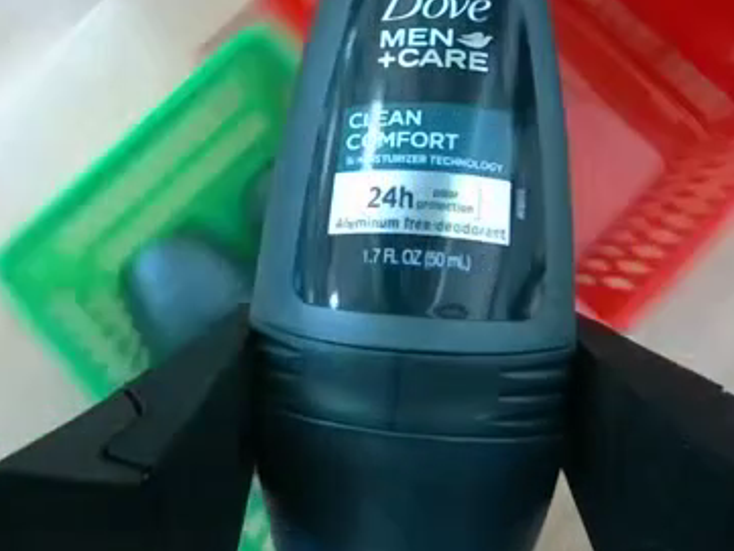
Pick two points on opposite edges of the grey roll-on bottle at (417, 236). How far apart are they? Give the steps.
Real span ≈ 4.2 cm
Endpoints: (263, 236), (570, 236)
Span in the image = 570 - 263 = 307 px
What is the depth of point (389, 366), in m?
0.081
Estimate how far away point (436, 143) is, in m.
0.086
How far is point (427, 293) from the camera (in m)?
0.082
